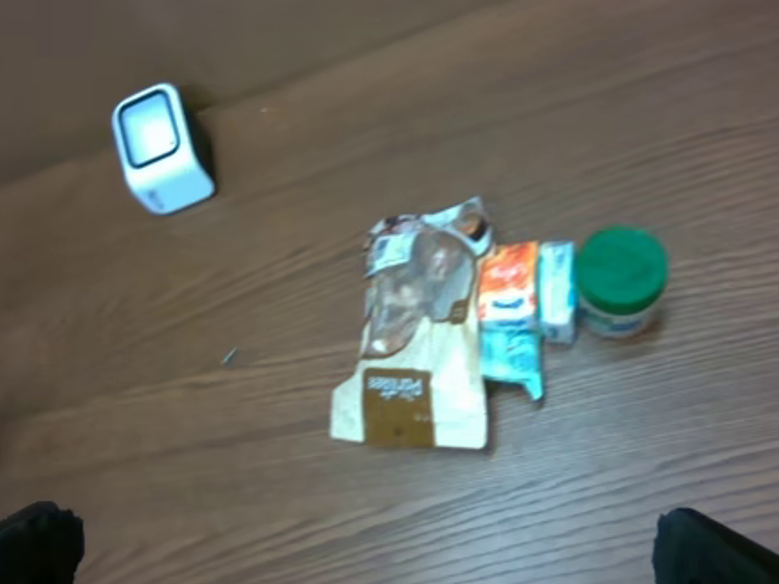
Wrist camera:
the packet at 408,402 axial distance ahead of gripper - 35 centimeters.
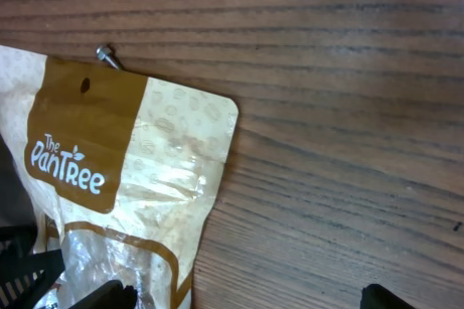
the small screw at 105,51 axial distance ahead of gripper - 10 centimeters.
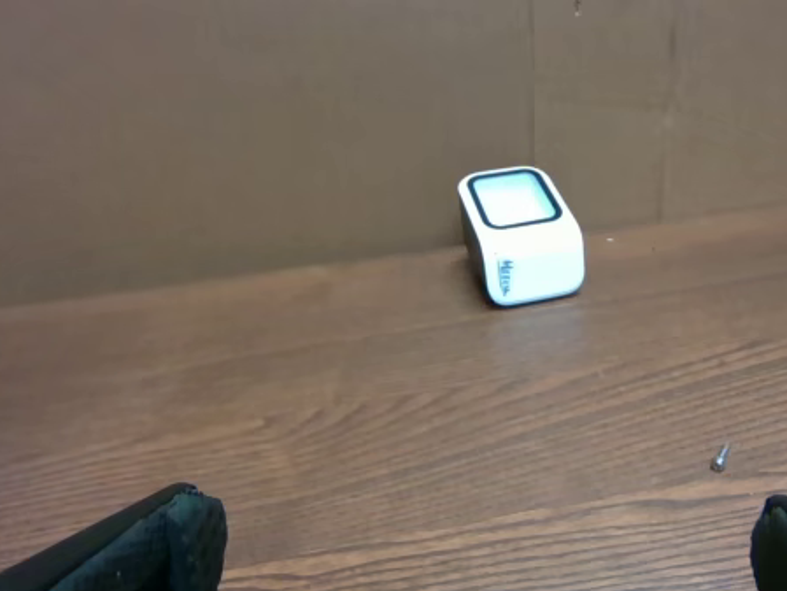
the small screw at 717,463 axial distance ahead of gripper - 18 centimeters.
